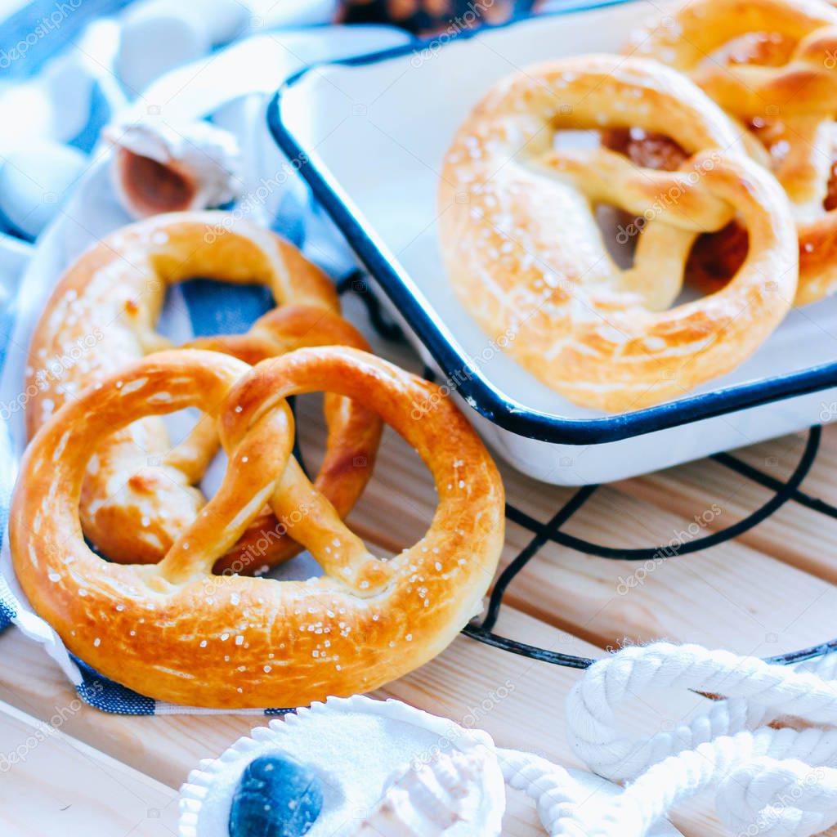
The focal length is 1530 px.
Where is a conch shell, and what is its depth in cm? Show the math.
Position in the image: (172, 166)
Edge pixels: (110, 166), (239, 169)
Size in the image = √((239 − 110)² + (169 − 166)²) = 129 px
Actual size ≈ 4.1 cm
Distance from the camera = focal length × actual size ÷ size in the image = 1530 × 4.1 ÷ 129 = 48.6 cm
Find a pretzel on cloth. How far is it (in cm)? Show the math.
Position in the image: (241, 611)
Edge pixels: (13, 544), (502, 534)
Size in the image = √((502 − 13)² + (544 − 534)²) = 489 px
Actual size ≈ 12.6 cm
Distance from the camera = focal length × actual size ÷ size in the image = 1530 × 12.6 ÷ 489 = 39.4 cm
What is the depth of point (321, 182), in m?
0.441
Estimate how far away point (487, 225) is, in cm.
43.8
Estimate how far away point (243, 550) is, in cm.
41.0
